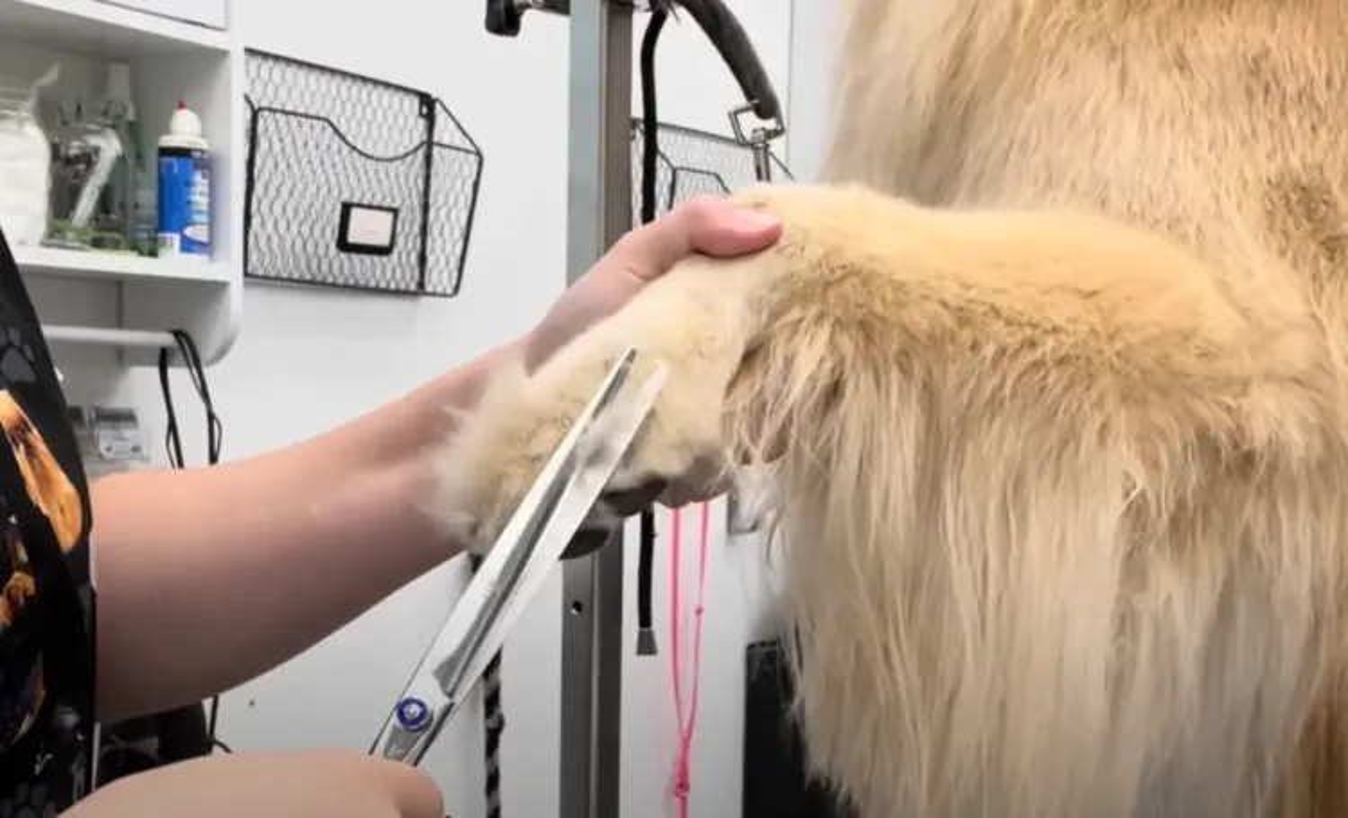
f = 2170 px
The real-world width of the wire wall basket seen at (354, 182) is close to 0.29 m.
